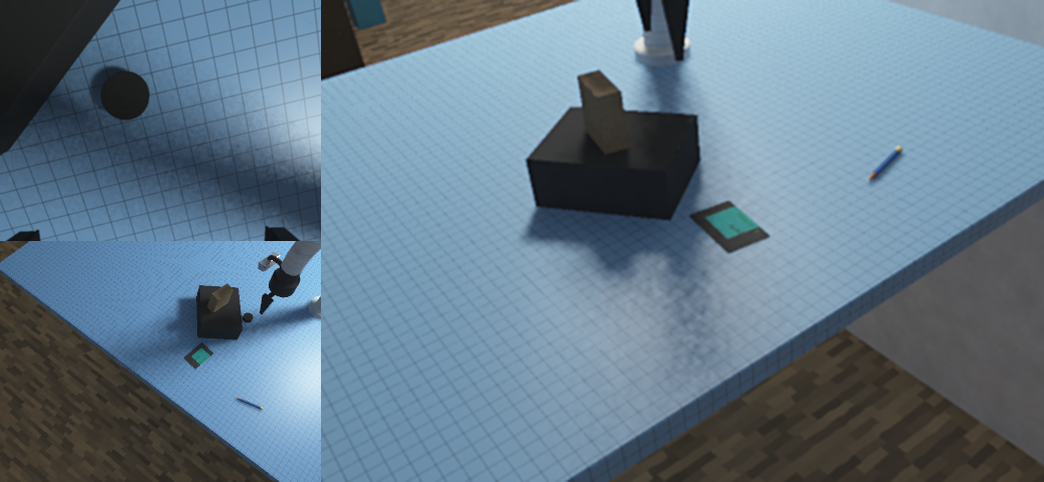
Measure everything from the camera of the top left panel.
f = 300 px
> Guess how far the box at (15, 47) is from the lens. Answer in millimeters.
Depth: 152 millimeters.
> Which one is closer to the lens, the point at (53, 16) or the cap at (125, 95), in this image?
The point at (53, 16) is the nearer one.
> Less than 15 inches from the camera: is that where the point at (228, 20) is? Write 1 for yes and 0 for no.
1
